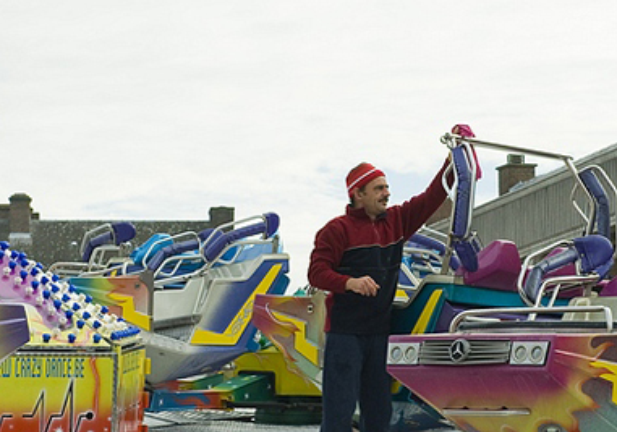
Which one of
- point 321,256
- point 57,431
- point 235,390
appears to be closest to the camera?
point 321,256

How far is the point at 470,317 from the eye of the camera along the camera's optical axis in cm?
469

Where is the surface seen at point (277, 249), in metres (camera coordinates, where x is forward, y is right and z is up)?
(11.41, -0.26, -0.29)

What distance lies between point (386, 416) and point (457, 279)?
1.10 m

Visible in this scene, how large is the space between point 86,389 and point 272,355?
311cm

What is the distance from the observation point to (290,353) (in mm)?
7893

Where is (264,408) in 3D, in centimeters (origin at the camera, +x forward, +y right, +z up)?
(996, -32, -142)

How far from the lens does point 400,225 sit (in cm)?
598

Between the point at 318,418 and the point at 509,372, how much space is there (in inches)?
226

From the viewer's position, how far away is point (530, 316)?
5.35 m

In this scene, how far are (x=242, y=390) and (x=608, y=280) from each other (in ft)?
15.3

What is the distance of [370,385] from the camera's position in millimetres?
6008

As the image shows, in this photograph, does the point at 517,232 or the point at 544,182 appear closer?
the point at 544,182

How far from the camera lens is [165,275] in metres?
11.4

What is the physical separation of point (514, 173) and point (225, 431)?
8.46 metres

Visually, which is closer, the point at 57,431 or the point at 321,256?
the point at 321,256

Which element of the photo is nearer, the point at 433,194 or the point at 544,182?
the point at 433,194

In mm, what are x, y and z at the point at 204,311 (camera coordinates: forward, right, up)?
(10558, -802, -741)

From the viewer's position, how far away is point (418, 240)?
9232mm

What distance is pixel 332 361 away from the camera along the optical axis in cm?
589

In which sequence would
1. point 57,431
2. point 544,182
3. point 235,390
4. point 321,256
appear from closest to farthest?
point 321,256 → point 57,431 → point 235,390 → point 544,182

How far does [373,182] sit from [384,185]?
0.17 feet

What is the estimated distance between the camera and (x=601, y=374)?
4.28 metres
